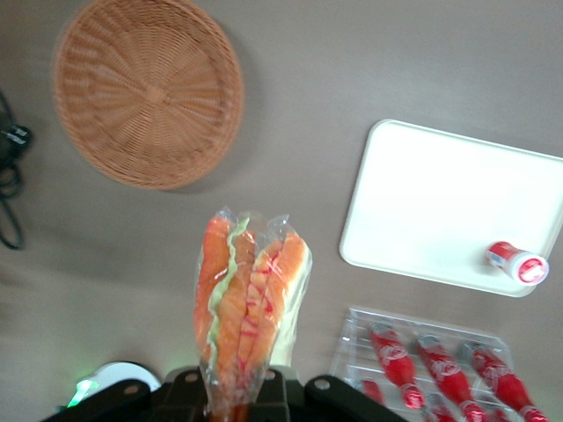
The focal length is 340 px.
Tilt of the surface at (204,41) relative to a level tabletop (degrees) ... 52 deg
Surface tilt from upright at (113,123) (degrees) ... 86 deg
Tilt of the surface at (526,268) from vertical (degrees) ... 70 deg
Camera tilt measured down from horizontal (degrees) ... 77 deg
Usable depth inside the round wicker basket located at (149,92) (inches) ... 1.6 in
